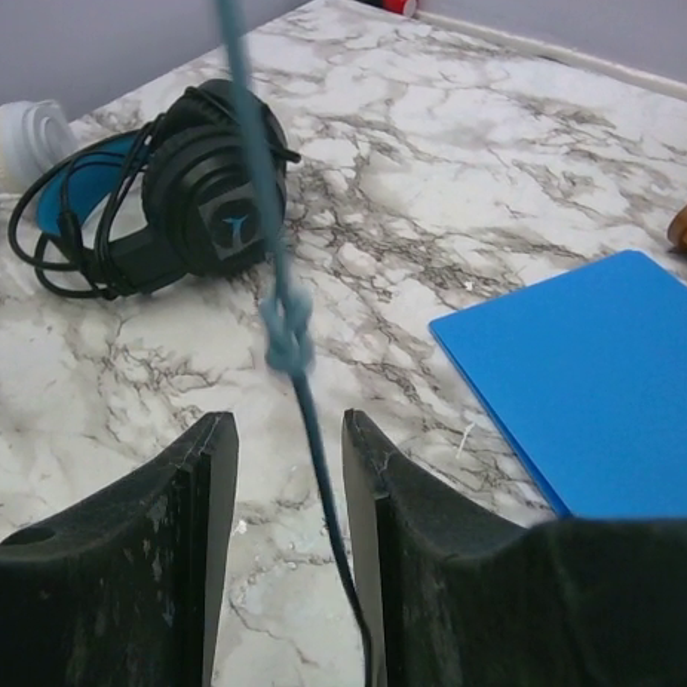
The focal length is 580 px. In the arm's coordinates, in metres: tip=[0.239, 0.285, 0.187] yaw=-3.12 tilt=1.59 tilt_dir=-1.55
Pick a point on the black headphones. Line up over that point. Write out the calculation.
Black headphones: at (199, 204)
Going straight down, the gripper lands at: (333, 626)
Gap right in the image ≈ -0.069 m
Gap up in the image ≈ 0.231 m
Image right, in the arm's axes = (cos(yaw), sin(yaw)) = (cos(-3.12), sin(-3.12)) = (-1.000, -0.022)
Image up, in the arm's axes = (-sin(yaw), cos(yaw)) = (0.022, -1.000)
Move = gap right × image right + gap up × image up = -0.069 × (-1.000, -0.022) + 0.231 × (0.022, -1.000) = (0.074, -0.229) m
Goal = tip + move = (0.239, 0.285) + (0.074, -0.229) = (0.313, 0.056) m
Length of the move = √(0.074² + (-0.229)²) = 0.241 m
Lined up before the move (within 0.02 m)? 0.241 ≥ 0.02, so no
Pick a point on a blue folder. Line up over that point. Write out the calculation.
Blue folder: at (623, 389)
Going straight down, the gripper lands at: (333, 626)
Gap right in the image ≈ 0.172 m
Gap up in the image ≈ 0.114 m
Image right, in the arm's axes = (cos(yaw), sin(yaw)) = (cos(-3.12), sin(-3.12)) = (-1.000, -0.022)
Image up, in the arm's axes = (-sin(yaw), cos(yaw)) = (0.022, -1.000)
Move = gap right × image right + gap up × image up = 0.172 × (-1.000, -0.022) + 0.114 × (0.022, -1.000) = (-0.169, -0.118) m
Goal = tip + move = (0.239, 0.285) + (-0.169, -0.118) = (0.070, 0.167) m
Length of the move = √((-0.169)² + (-0.118)²) = 0.206 m
Lined up before the move (within 0.02 m)? 0.206 ≥ 0.02, so no
